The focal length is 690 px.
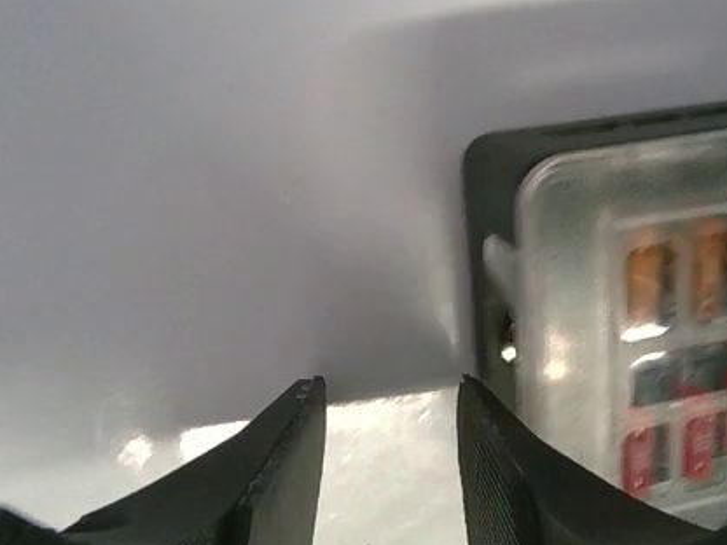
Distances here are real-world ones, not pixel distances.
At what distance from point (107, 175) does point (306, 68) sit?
0.041 meters

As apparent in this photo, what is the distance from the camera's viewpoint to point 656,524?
7.0 centimetres

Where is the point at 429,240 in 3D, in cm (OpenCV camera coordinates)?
(1.4, -0.7, 13.9)

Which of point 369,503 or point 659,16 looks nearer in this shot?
point 659,16

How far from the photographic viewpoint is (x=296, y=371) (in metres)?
0.145

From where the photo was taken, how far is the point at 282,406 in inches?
4.88

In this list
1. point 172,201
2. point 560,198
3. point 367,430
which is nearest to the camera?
point 560,198

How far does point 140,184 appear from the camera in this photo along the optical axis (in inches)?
5.06

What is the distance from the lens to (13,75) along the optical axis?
0.121 metres

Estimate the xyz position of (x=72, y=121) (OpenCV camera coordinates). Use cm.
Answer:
(-5.1, -2.7, 12.4)

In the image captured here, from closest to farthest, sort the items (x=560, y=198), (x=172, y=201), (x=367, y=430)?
1. (x=560, y=198)
2. (x=172, y=201)
3. (x=367, y=430)

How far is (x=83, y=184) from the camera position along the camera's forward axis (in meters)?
0.127

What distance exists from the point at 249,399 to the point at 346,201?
4.7 centimetres

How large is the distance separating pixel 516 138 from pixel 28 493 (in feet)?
0.407

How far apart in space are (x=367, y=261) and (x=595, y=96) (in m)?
0.055

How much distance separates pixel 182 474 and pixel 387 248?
0.209 ft

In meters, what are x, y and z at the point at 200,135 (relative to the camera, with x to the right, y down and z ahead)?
(-0.029, -0.025, 0.127)

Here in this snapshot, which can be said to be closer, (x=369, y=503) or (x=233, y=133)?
(x=233, y=133)

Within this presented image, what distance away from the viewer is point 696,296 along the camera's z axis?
11.3 cm

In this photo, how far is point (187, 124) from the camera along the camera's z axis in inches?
4.97

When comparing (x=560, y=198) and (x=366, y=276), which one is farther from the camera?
(x=366, y=276)

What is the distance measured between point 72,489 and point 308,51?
0.339ft

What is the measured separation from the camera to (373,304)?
14.2 centimetres
